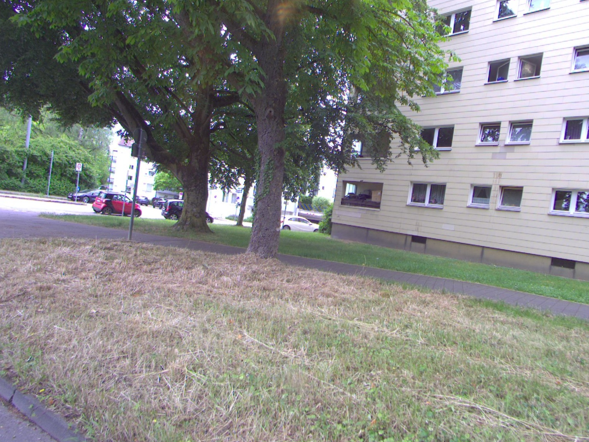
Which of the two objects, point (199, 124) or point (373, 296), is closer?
point (373, 296)

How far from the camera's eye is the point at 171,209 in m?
29.2

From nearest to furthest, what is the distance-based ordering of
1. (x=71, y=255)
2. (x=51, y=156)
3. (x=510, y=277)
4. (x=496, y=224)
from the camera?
(x=71, y=255) < (x=510, y=277) < (x=496, y=224) < (x=51, y=156)

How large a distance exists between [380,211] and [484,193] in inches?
203

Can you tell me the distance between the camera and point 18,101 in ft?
47.6

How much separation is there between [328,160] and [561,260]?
10532mm

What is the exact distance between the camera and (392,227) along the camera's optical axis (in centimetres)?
1917

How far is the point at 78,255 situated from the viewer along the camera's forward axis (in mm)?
7165

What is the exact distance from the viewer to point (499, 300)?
22.3 ft

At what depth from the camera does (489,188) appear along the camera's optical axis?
1634 cm

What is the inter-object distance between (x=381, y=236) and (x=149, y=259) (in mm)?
14252

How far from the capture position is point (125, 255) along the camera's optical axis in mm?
7636

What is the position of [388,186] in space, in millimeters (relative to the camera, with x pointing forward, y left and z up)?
(19544, -4888, 1721)

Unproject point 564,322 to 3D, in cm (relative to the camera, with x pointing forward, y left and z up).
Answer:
(557, -419, -151)

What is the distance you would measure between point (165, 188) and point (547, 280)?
62.6m

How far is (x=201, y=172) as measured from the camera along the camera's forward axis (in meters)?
15.7

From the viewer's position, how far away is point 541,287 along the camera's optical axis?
381 inches

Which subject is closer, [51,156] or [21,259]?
[21,259]

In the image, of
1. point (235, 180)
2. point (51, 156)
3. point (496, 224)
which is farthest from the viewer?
point (51, 156)

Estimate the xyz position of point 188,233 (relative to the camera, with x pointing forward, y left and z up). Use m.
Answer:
(14.58, 3.92, -0.47)

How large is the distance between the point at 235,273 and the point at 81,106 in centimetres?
1388

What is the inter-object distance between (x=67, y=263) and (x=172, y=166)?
964cm

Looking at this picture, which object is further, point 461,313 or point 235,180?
point 235,180
